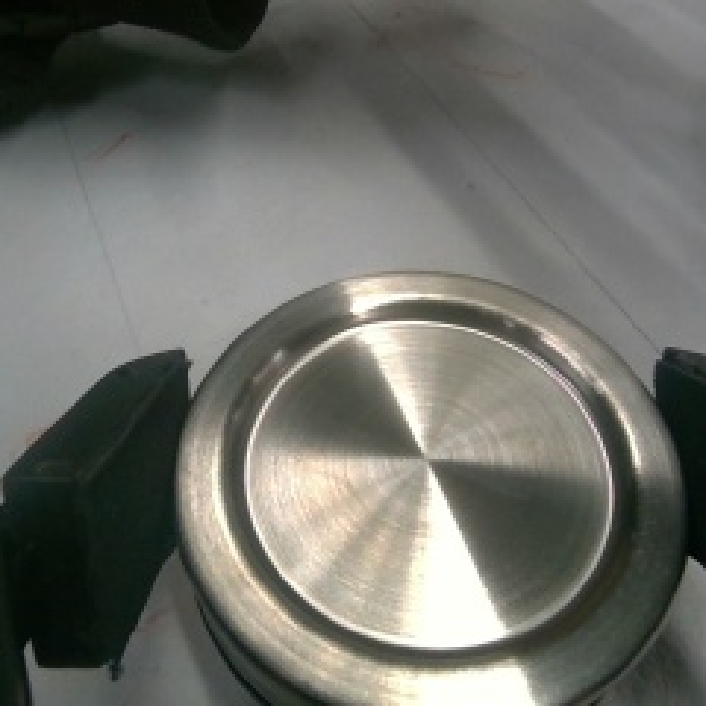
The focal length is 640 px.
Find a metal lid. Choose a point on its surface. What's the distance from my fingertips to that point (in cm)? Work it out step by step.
Where the fingertips would meet: at (414, 389), depth ≈ 11.2 cm
Metal lid: at (430, 516), depth ≈ 7.6 cm
Ahead = object depth - fingertip depth = 7.6 - 11.2 = -3.6 cm
Right of the fingertips ≈ -0.1 cm
Down from the fingertips ≈ 1.3 cm
Straight-line distance = √(ahead² + right² + down²) = √((-3.6)² + (-0.1)² + 1.3²) = 3.8 cm
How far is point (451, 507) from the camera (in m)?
0.077
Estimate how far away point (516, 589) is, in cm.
7.1
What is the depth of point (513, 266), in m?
0.138
